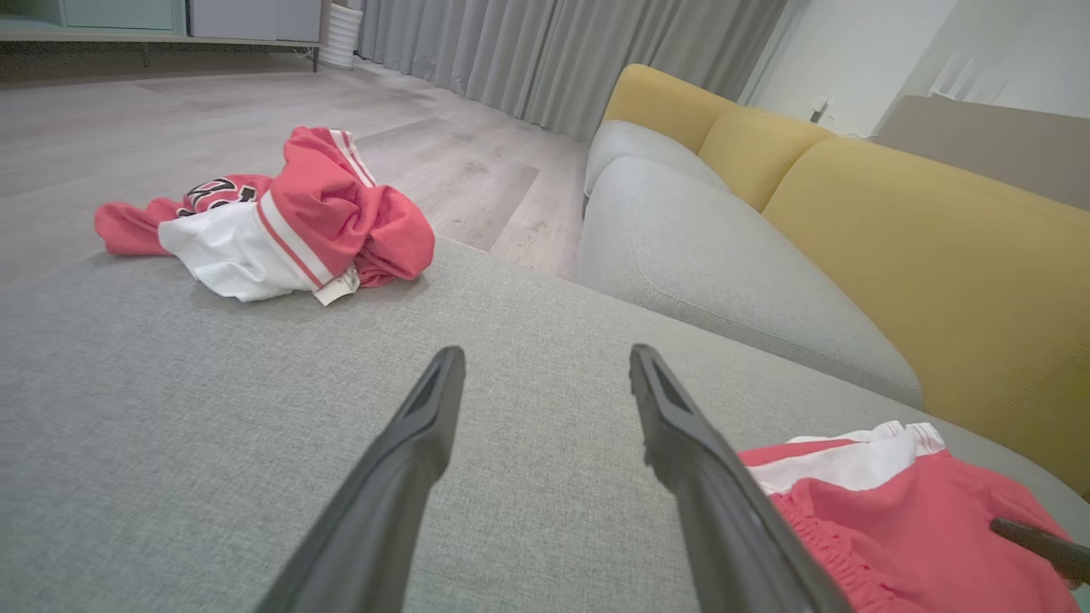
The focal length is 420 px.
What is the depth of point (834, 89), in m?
1.957
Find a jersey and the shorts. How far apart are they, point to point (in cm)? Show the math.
Jersey: pixel (282, 213), depth ≈ 25.4 cm
Shorts: pixel (902, 528), depth ≈ 24.4 cm
Gap in the image plane ≈ 42.7 cm
Depth gap = 25.4 − 24.4 = 1.0 cm
Total distance = √(gap in the image plane² + depth gap²) = √(42.7² + 1.0²) = 42.7 cm
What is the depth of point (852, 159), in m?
1.161
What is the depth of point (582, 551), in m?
0.201
